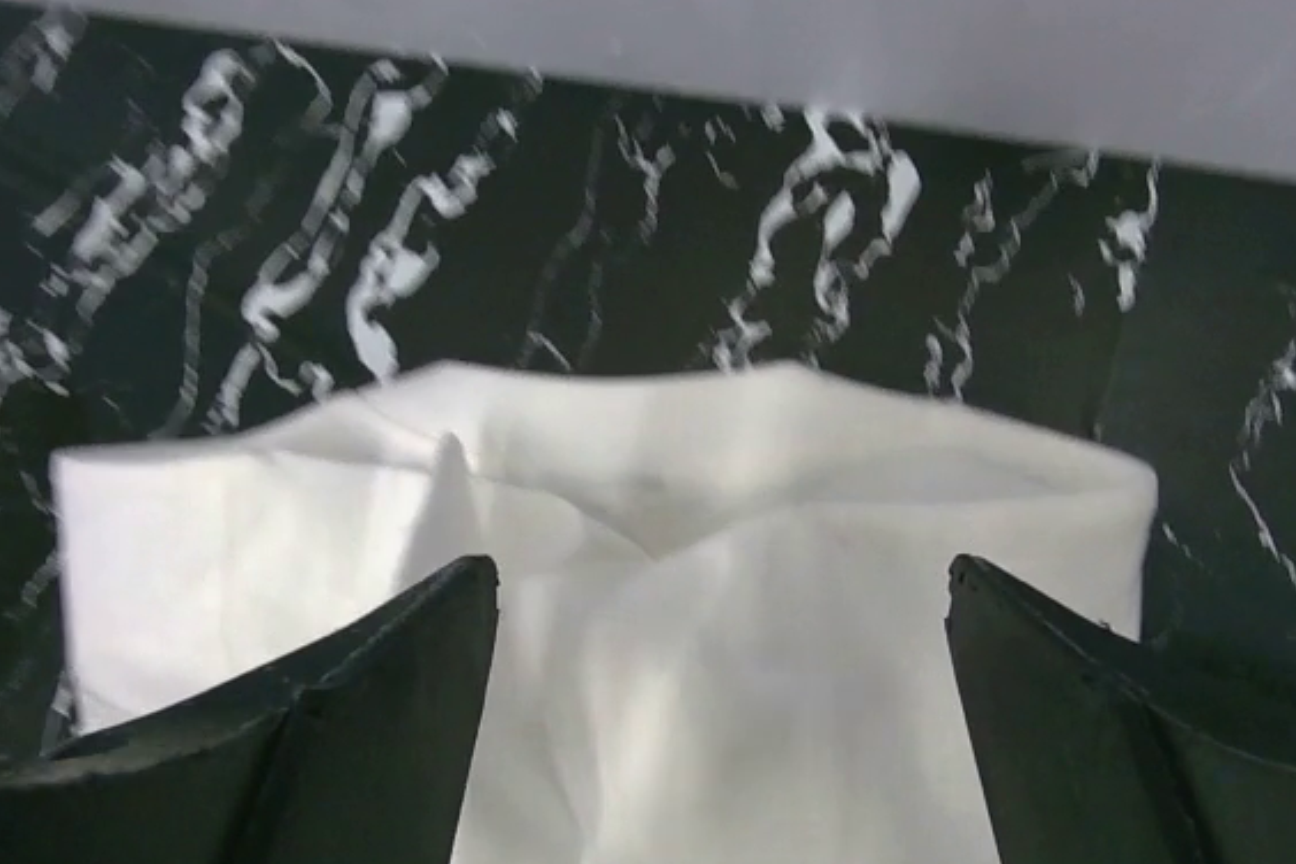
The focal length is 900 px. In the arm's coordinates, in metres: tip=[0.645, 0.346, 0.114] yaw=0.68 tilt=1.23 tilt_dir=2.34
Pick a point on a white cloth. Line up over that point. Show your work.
White cloth: at (724, 810)
Where the gripper would land: (777, 635)
Offset right in the picture ~ -0.012 m
Offset up in the picture ~ -0.038 m
Picture right, in the arm's axes = (cos(yaw), sin(yaw)) = (cos(0.68), sin(0.68)) = (0.778, 0.629)
Picture up, in the arm's axes = (-sin(yaw), cos(yaw)) = (-0.629, 0.778)
Move = offset right * picture right + offset up * picture up = -0.012 * (0.778, 0.629) + (-0.038) * (-0.629, 0.778) = (0.015, -0.037) m
New position = tip + move = (0.645, 0.346) + (0.015, -0.037) = (0.660, 0.309) m
Distance to move = sqrt(0.015**2 + (-0.037)**2) = 0.040 m
Lined up before the move (within 0.02 m)? 0.040 >= 0.02, so no
